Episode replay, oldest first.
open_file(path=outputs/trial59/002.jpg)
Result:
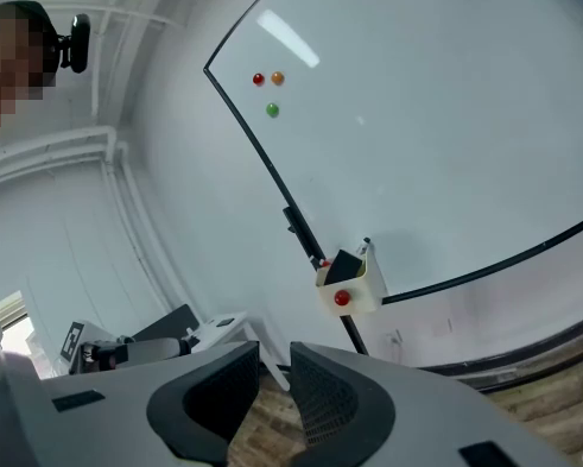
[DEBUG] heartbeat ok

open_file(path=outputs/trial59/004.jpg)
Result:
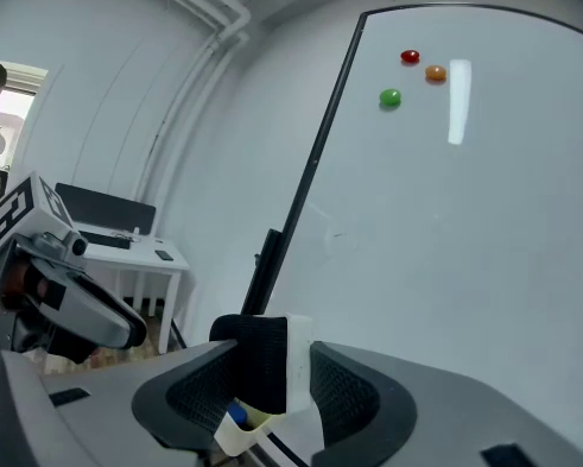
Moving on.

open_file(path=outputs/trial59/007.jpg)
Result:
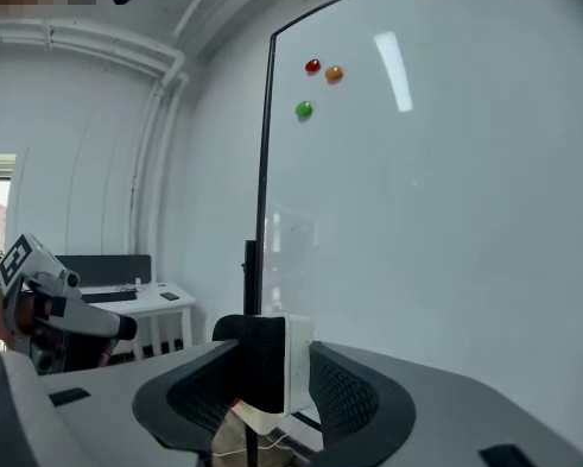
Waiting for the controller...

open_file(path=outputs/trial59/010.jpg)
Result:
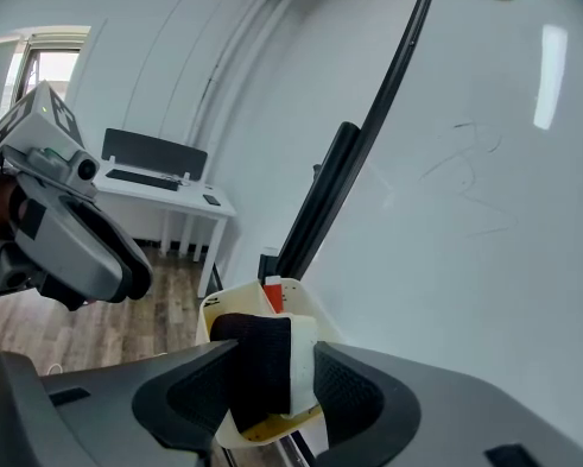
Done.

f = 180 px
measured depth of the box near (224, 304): 14.3 centimetres
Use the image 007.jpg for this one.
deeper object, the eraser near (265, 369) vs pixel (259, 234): Pixel (259, 234)
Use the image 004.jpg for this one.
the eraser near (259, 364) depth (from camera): 8.8 centimetres
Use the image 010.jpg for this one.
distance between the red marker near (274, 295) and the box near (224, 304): 4.6 centimetres
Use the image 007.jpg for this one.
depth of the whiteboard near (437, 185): 16.2 centimetres
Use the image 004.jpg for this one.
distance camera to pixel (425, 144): 16.9 centimetres
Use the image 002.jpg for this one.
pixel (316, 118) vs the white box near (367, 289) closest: The white box near (367, 289)
